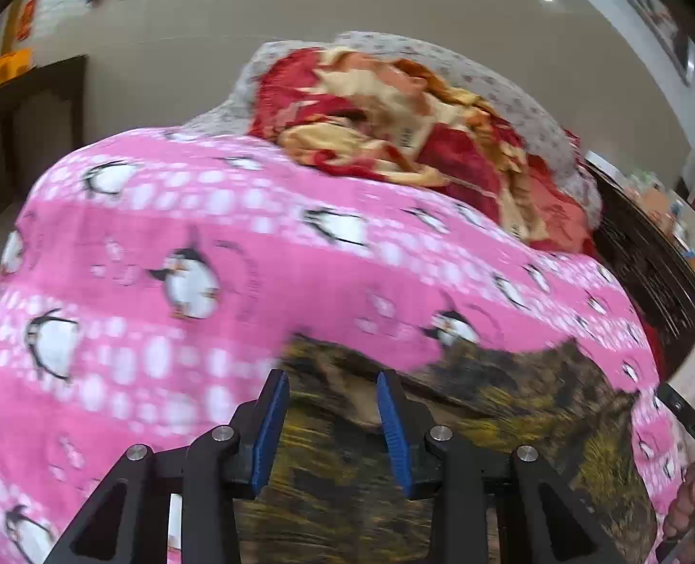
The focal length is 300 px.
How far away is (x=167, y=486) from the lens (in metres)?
0.053

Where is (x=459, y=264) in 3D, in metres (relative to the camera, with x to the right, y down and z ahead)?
(0.101, -0.017, 0.251)

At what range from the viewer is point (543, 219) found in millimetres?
710

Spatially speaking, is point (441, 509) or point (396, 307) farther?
point (396, 307)

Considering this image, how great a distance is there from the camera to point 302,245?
188 millimetres

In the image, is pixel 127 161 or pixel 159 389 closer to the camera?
pixel 159 389

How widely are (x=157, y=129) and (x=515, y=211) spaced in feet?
2.491

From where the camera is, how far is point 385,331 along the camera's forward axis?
0.190 m

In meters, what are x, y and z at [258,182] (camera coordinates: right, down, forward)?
(-0.067, -0.077, 0.209)

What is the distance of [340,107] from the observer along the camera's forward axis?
0.432 meters

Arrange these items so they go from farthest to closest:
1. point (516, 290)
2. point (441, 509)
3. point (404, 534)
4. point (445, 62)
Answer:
1. point (445, 62)
2. point (516, 290)
3. point (404, 534)
4. point (441, 509)

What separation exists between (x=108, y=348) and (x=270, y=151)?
0.891ft

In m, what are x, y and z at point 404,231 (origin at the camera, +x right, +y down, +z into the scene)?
(0.049, -0.044, 0.249)

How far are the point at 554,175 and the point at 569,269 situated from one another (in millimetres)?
579

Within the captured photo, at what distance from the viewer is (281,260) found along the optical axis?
179 millimetres

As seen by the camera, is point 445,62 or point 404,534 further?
point 445,62

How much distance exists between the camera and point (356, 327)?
0.183 meters

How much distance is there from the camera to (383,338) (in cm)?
18.8

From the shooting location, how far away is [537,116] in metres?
0.697

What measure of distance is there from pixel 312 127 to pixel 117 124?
1.257 meters

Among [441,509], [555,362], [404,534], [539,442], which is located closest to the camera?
[441,509]

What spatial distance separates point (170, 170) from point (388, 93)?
0.451 metres

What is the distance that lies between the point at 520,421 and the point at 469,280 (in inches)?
4.99
